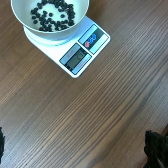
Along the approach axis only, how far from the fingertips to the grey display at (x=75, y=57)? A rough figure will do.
Roughly 30 cm
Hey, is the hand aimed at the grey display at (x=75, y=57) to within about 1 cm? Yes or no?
No
